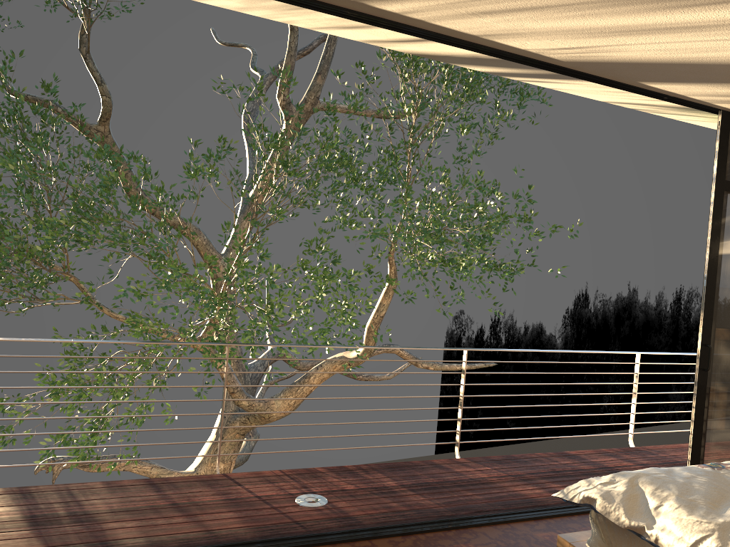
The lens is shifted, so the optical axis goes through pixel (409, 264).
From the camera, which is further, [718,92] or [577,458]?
[577,458]

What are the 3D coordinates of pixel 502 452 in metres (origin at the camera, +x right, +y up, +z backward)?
(4.51, -9.08, -30.32)

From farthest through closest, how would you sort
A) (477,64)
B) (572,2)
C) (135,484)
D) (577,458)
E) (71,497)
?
1. (577,458)
2. (477,64)
3. (135,484)
4. (71,497)
5. (572,2)

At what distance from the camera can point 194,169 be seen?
22.5ft

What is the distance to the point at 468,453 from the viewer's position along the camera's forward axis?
30047mm

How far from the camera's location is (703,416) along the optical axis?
4.01 metres

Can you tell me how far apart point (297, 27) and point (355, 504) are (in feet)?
28.8

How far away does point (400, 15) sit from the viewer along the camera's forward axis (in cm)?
285

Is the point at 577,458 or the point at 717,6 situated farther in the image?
the point at 577,458

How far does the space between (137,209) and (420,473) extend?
4681 mm

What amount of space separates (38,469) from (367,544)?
9444mm

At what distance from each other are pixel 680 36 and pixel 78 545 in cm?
328

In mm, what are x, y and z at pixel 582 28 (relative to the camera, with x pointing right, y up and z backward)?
(715, 967, -2588)

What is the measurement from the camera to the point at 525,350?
4678mm

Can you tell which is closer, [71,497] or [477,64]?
[71,497]

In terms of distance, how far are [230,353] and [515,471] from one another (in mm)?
3445

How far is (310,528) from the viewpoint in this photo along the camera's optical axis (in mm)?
3088

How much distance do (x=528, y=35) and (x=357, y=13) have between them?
0.79 metres

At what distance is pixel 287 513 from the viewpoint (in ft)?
10.7

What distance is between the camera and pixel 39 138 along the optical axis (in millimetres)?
6383

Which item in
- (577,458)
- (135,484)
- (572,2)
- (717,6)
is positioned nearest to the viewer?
(717,6)

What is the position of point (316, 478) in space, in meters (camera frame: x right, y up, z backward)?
(-0.56, -1.29, -3.78)

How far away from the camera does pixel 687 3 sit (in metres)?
2.08
